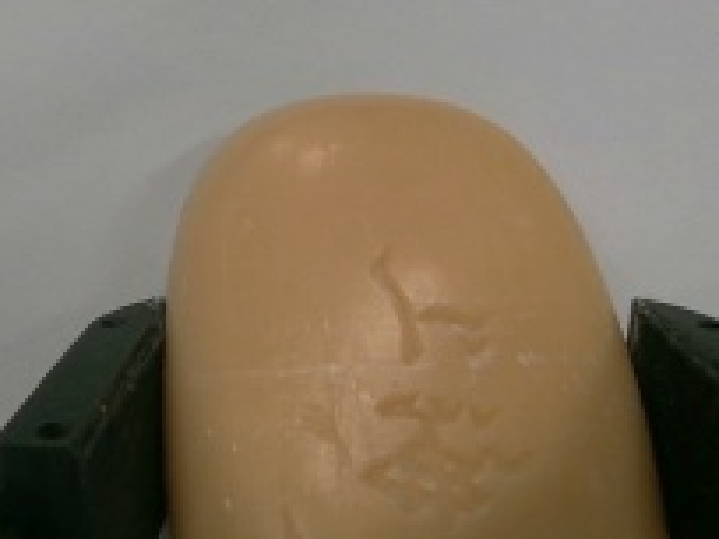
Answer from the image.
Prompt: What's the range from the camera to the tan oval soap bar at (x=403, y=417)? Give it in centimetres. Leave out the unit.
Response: 7.5

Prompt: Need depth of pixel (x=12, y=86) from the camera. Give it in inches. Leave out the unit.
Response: 5.0

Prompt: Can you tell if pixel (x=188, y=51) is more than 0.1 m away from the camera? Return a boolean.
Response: true

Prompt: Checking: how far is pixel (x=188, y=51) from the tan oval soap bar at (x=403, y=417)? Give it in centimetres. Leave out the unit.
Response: 8.5

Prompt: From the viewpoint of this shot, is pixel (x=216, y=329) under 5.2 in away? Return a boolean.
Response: true

